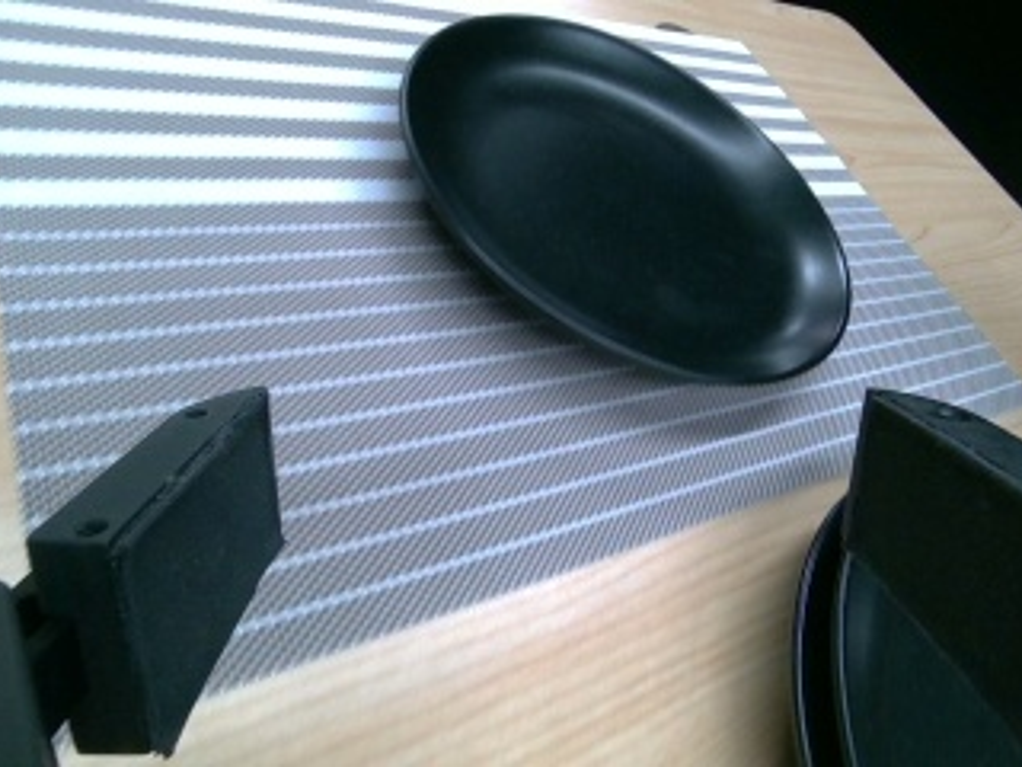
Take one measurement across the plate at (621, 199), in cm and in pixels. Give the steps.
Actual span ≈ 20.4 cm
Opposite edges: (410, 67), (840, 332)
Apparent span = √((840 - 410)² + (332 - 67)²) = 505 px
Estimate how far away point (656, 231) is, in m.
0.31
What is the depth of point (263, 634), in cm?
16.7
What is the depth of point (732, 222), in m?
0.34
